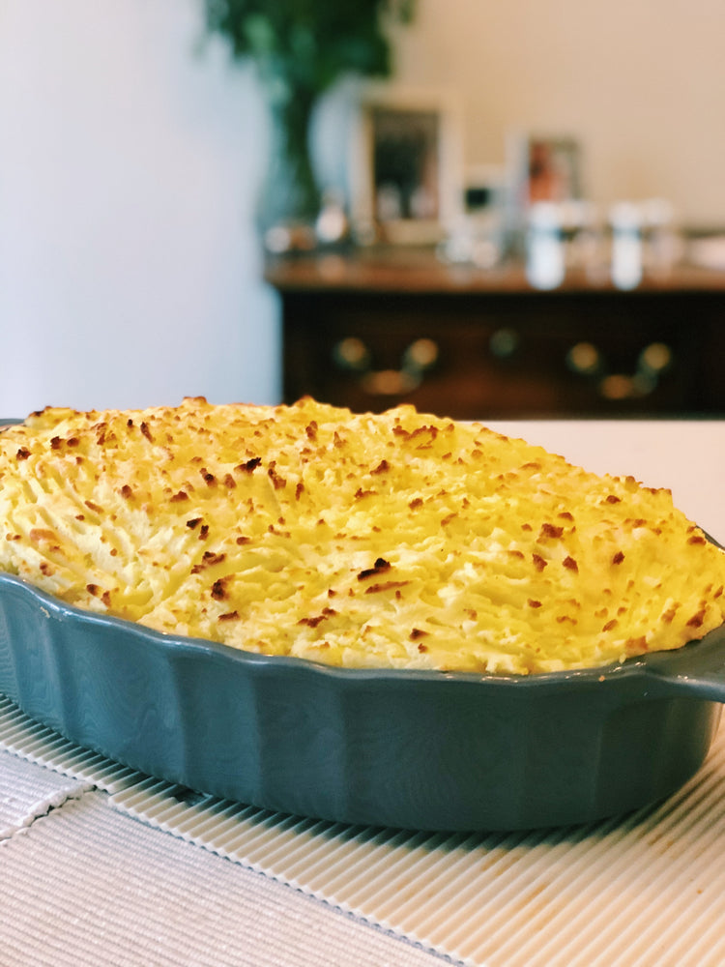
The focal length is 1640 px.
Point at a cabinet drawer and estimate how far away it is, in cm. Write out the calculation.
Pixel: (493, 354)
Edges: (284, 348), (699, 360)
Apparent size = √((699 - 284)² + (360 - 348)²) = 415 px
Actual size ≈ 45.4 cm
Distance = focal length × actual size / apparent size = 1640 × 45.4 / 415 = 179.4 cm
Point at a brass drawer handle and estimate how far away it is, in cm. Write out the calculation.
Pixel: (387, 378)
Edges: (334, 363), (433, 367)
Apparent size = √((433 - 334)² + (367 - 363)²) = 99 px
Actual size ≈ 10.8 cm
Distance = focal length × actual size / apparent size = 1640 × 10.8 / 99 = 178.9 cm
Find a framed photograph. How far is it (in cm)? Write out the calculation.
Pixel: (406, 167)
Edges: (404, 243), (410, 92)
Apparent size = √((410 - 404)² + (243 - 92)²) = 151 px
Actual size ≈ 18.7 cm
Distance = focal length × actual size / apparent size = 1640 × 18.7 / 151 = 203.1 cm
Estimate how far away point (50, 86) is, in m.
1.992
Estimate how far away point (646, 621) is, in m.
0.896
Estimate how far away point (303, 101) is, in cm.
199.4
